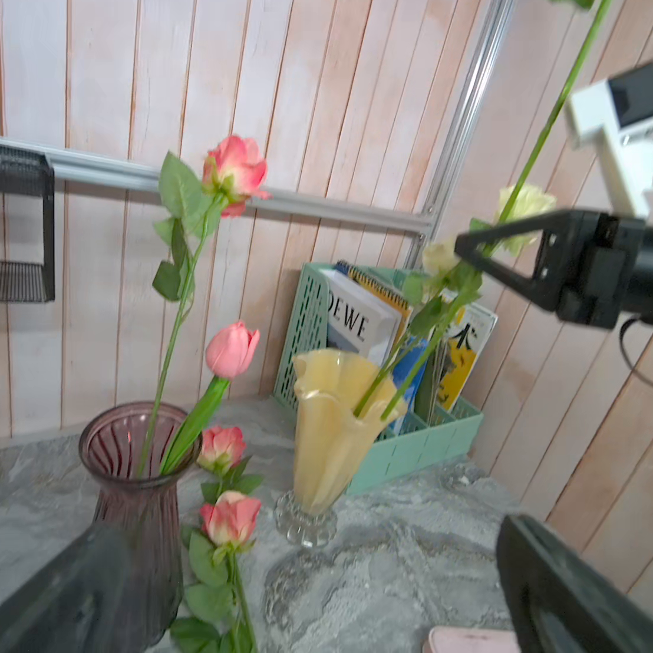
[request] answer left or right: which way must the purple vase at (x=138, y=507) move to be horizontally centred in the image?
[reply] right
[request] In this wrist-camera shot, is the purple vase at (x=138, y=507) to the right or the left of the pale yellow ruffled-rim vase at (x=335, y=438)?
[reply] left
